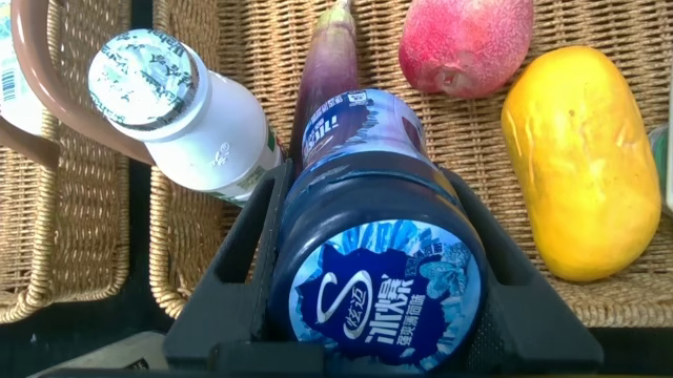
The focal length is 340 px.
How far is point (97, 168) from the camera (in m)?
0.236
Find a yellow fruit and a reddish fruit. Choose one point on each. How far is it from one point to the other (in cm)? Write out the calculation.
Yellow fruit: at (584, 158), depth: about 15.9 cm
Reddish fruit: at (462, 42), depth: about 16.4 cm
Gap across the image: about 7.9 cm
Depth gap = 16.4 - 15.9 = 0.5 cm
Total distance = sqrt(gap across the image^2 + depth gap^2) = sqrt(7.9^2 + 0.5^2) = 7.9 cm
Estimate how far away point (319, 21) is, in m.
0.230
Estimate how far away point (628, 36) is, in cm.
20.9
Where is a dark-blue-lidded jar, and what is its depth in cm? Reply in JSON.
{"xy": [380, 261], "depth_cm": 6.9}
